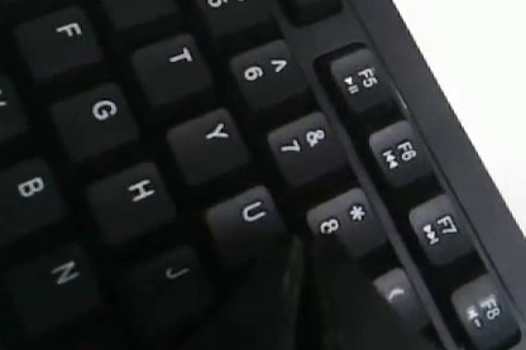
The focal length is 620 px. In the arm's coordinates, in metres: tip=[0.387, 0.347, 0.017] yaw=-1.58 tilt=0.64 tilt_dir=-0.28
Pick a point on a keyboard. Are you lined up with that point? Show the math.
Keyboard: pixel (154, 81)
Going straight down, the gripper lands at: (299, 311)
Error right in the picture ≈ -0.031 m
Error up in the picture ≈ 0.047 m
Picture right, in the arm's axes = (cos(yaw), sin(yaw)) = (cos(-1.58), sin(-1.58)) = (-0.009, -1.000)
Picture up, in the arm's axes = (-sin(yaw), cos(yaw)) = (1.000, -0.009)
Move = error right × picture right + error up × picture up = -0.031 × (-0.009, -1.000) + 0.047 × (1.000, -0.009) = (0.047, 0.031) m
Target = tip + move = (0.387, 0.347) + (0.047, 0.031) = (0.434, 0.378) m
Length of the move = √(0.047² + 0.031²) = 0.056 m
Lined up (within 0.02 m)? 0.056 ≥ 0.02, so no
